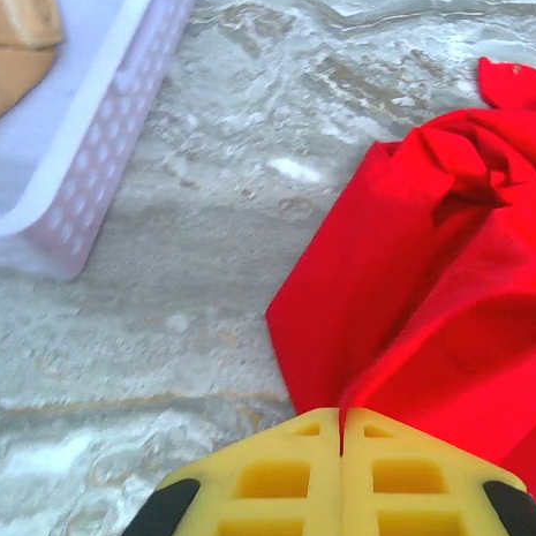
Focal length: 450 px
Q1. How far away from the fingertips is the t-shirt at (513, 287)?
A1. 6.0 inches

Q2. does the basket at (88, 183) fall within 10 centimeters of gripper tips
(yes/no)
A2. no

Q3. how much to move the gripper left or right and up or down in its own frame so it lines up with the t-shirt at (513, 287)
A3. 3.3 inches right, then 1.2 inches down

